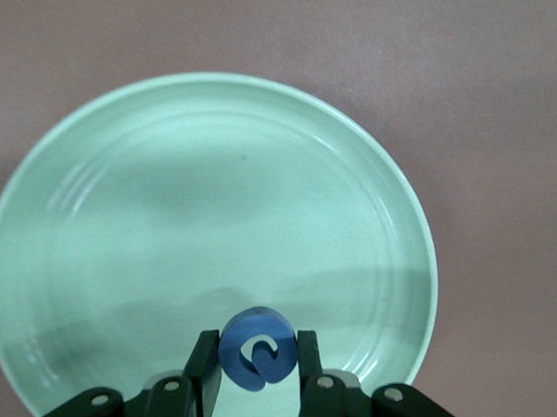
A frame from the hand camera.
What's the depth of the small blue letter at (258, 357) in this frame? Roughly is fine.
0.15 m
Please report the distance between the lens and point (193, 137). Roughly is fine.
0.18 m
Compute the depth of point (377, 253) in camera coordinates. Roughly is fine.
0.19 m
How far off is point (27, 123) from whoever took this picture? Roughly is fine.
0.18 m
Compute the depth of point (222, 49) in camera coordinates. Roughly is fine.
0.18 m
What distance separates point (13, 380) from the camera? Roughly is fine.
0.17 m
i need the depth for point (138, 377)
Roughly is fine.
0.20 m
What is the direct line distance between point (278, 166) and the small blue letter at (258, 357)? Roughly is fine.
0.08 m
